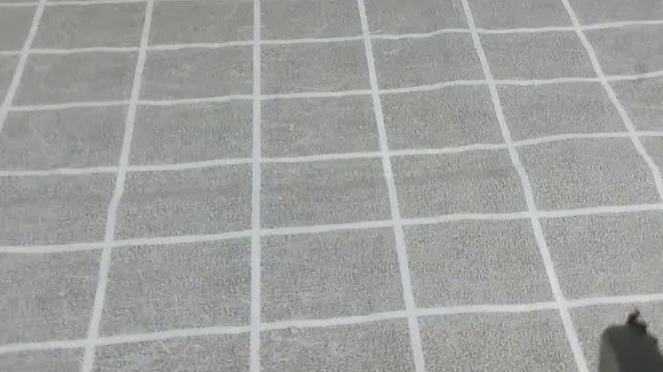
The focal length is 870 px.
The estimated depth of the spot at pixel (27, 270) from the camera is 288 millimeters.
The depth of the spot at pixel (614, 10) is 395 millimeters.
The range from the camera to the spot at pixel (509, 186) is 310 millimeters.
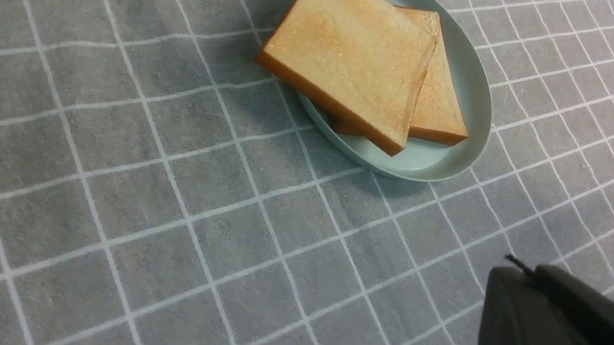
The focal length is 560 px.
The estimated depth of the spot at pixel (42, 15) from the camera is 330 millimeters.
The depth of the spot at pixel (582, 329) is 90 millimeters.
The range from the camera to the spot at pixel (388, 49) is 423 millimeters.
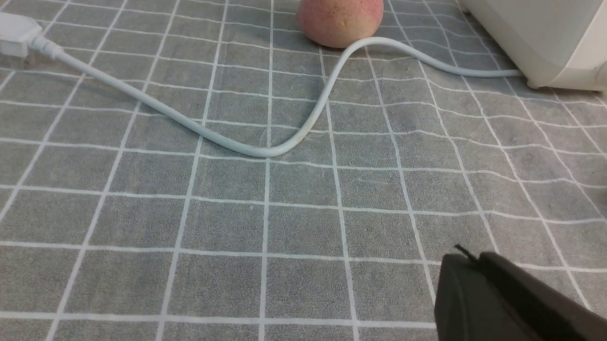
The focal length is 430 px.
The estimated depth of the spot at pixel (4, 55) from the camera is 303 millimeters.
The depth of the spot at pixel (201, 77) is 338 millimeters.
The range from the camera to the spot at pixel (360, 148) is 318 millimeters.
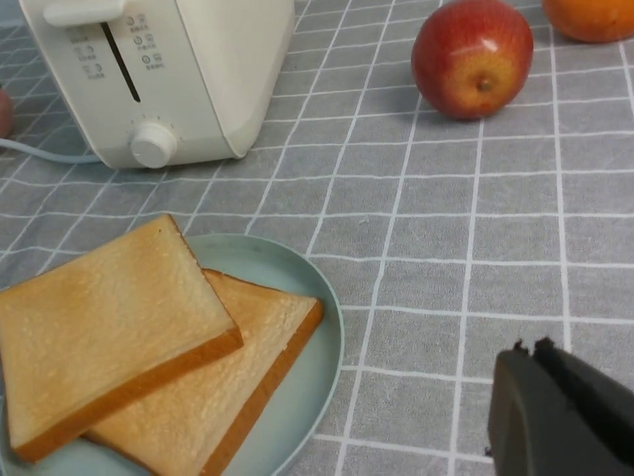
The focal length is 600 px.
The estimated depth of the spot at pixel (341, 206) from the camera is 402 millimeters.
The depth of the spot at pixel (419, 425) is 277 millimeters.
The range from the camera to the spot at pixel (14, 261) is 438 millimeters.
